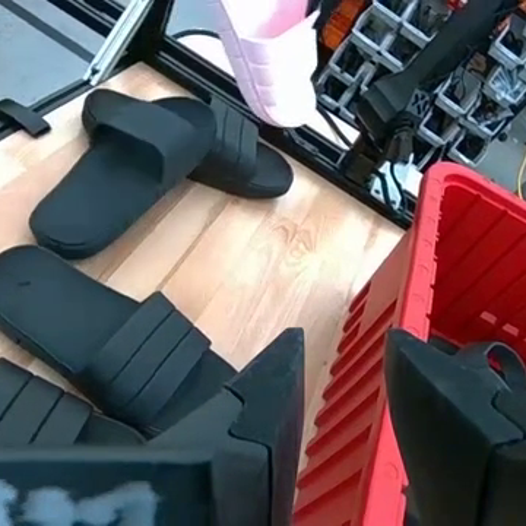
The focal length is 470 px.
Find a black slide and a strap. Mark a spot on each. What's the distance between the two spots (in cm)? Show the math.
Black slide: pixel (151, 136), depth ≈ 46.2 cm
Strap: pixel (135, 374), depth ≈ 36.3 cm
Offset in the image plane ≈ 21.2 cm
Depth offset = 46.2 - 36.3 = 9.9 cm
Total distance = √(offset in the image plane² + depth offset²) = √(21.2² + 9.9²) = 23.4 cm
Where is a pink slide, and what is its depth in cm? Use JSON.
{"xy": [263, 27], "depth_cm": 45.1}
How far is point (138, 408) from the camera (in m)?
0.363
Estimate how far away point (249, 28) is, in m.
0.441
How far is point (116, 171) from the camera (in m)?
0.473
